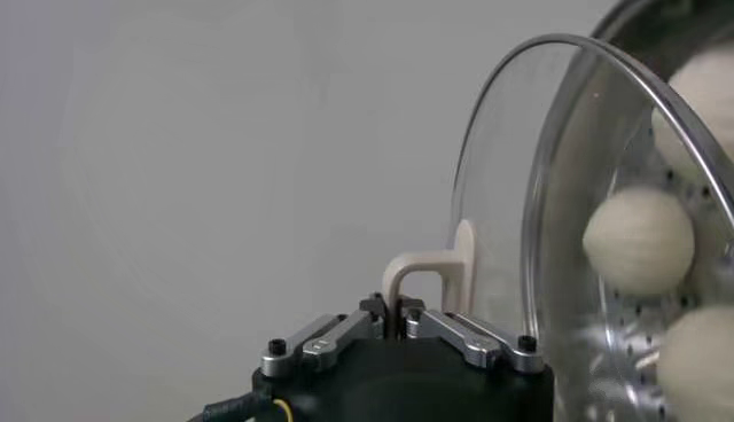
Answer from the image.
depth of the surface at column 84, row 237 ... 0.576 meters
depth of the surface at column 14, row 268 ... 0.582 meters
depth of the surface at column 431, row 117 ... 0.540 meters
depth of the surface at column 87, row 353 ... 0.598 meters
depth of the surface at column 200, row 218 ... 0.571 meters
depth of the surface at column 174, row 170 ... 0.561 meters
